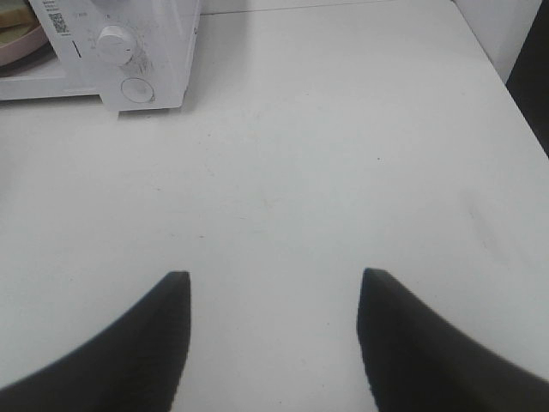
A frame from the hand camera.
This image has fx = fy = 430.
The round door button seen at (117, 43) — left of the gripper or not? Yes.
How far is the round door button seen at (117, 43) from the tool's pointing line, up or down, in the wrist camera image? Up: 5.5 centimeters.
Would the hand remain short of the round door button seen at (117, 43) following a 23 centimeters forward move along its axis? Yes.
